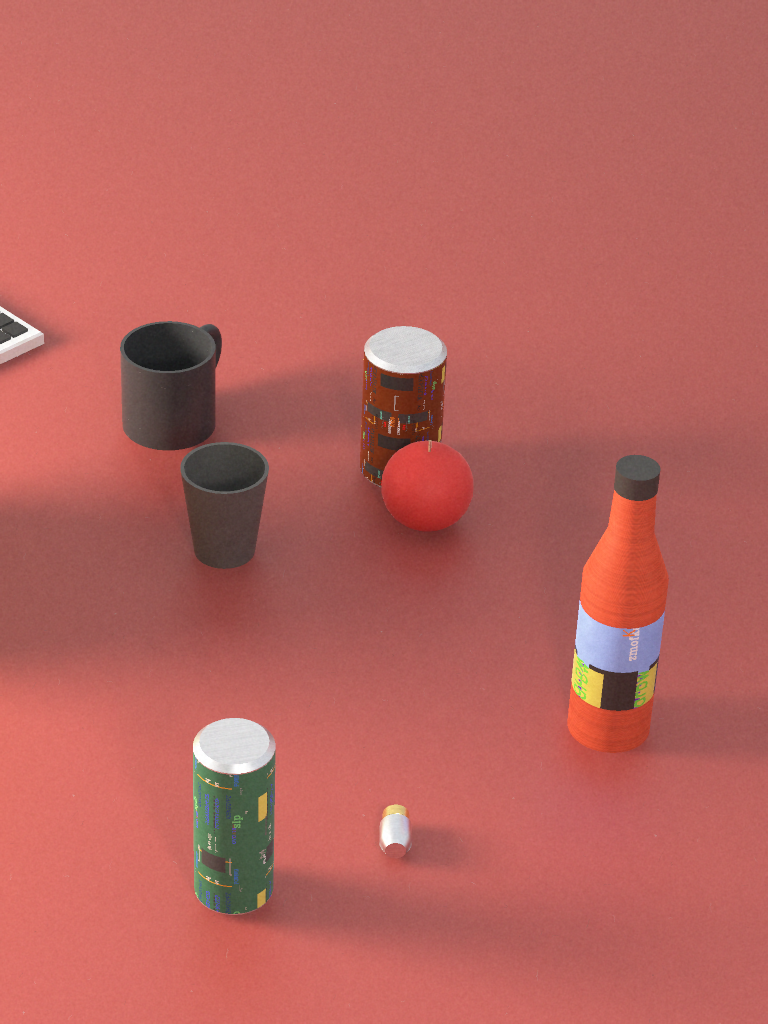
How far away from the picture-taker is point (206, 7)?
9.297ft

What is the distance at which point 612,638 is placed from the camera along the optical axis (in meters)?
1.828

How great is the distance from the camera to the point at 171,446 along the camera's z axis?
216.9 centimetres

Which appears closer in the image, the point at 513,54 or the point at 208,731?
the point at 208,731

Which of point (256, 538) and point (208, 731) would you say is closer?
point (208, 731)

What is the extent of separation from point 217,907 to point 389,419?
0.500m

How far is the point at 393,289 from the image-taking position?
2386 mm

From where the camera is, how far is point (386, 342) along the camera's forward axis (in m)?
2.090

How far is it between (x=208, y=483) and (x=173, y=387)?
0.117m

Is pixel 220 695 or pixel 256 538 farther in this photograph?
pixel 256 538

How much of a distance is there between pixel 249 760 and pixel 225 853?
7.6 centimetres

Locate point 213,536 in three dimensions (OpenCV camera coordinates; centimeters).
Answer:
(-13.1, 1.9, 202.4)

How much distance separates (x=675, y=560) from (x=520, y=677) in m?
0.196

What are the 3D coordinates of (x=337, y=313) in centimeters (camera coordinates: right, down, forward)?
(-4.2, -17.7, 235.0)

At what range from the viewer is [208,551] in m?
2.037

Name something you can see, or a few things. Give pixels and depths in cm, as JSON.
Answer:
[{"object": "plug", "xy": [395, 831], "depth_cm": 178.5}, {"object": "can", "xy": [234, 815], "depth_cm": 168.8}]

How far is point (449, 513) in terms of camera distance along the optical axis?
2.063 m

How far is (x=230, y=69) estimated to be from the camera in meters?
2.720
